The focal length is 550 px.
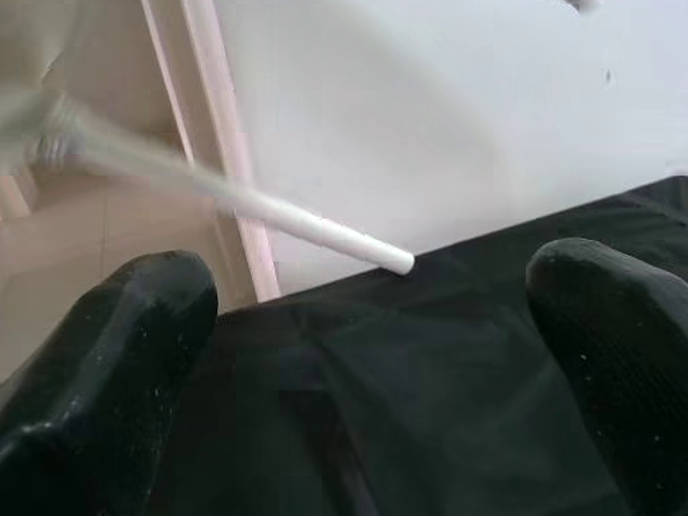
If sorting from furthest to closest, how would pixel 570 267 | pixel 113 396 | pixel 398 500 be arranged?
pixel 398 500 → pixel 570 267 → pixel 113 396

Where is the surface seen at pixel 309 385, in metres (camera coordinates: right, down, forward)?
(-0.031, 0.113, 0.484)

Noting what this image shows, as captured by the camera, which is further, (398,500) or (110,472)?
(398,500)

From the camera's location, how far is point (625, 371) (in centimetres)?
7.4

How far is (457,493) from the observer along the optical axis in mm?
374

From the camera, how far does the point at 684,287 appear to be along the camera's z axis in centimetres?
7.3

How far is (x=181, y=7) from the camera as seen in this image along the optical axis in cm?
48.5

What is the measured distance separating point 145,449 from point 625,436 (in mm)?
64

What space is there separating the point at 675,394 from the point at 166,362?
0.213 feet

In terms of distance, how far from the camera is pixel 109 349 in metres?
0.064

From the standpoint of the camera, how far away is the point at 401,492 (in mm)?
380

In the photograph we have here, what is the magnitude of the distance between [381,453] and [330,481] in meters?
0.043

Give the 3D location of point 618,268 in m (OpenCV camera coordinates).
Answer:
(0.040, 0.002, 0.079)

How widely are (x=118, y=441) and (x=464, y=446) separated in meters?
0.380

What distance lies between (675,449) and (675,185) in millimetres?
791

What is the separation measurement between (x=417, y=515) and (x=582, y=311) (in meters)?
0.324

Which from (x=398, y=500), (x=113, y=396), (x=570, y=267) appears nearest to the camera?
(x=113, y=396)

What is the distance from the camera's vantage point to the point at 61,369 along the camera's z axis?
2.41 inches

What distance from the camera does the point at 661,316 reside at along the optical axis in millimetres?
70

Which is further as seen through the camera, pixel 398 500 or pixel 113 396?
pixel 398 500

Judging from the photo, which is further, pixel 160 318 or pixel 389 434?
pixel 389 434

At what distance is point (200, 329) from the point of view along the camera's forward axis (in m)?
0.092

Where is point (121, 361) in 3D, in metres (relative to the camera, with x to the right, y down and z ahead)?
(-0.027, 0.012, 0.065)
